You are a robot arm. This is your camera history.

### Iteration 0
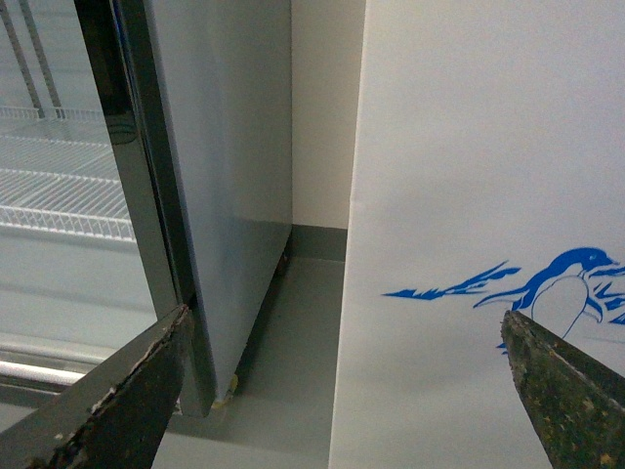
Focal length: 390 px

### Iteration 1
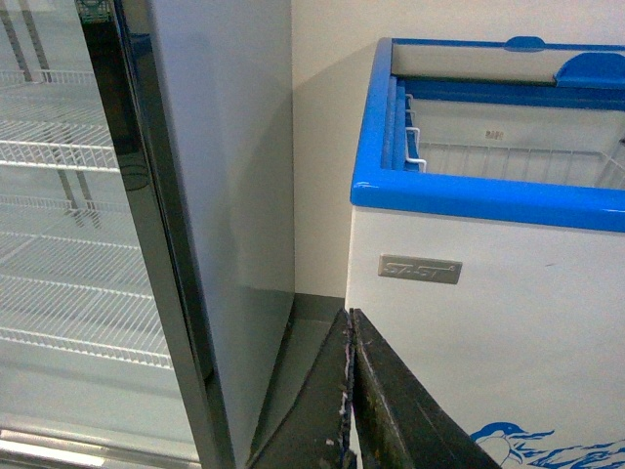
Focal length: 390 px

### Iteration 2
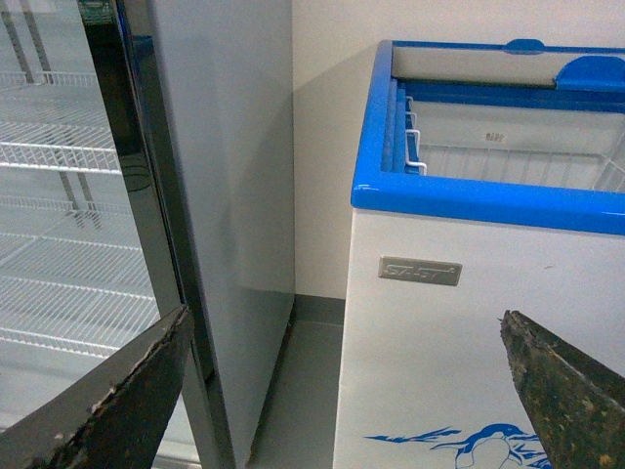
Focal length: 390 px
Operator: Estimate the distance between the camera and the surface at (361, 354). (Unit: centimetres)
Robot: 39.5
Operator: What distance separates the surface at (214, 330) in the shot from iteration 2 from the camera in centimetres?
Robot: 53.0
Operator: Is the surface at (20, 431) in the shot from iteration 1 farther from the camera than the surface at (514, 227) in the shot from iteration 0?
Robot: yes
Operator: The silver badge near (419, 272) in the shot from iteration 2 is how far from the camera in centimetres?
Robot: 33.5
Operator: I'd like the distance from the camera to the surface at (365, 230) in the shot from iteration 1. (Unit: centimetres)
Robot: 32.0
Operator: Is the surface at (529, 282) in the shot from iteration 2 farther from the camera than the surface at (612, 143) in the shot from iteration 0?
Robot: yes
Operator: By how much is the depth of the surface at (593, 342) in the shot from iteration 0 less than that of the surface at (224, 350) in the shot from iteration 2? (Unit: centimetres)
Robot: 26.8
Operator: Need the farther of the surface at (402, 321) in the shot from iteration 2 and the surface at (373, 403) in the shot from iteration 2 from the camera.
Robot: surface at (373, 403) in the shot from iteration 2
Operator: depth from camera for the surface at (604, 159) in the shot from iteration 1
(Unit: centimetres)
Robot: 72.5
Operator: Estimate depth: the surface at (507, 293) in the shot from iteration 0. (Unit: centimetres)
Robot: 29.8
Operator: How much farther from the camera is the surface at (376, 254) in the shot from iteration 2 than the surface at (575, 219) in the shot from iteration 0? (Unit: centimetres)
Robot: 7.2
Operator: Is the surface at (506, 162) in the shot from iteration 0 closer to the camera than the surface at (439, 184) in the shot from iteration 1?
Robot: yes
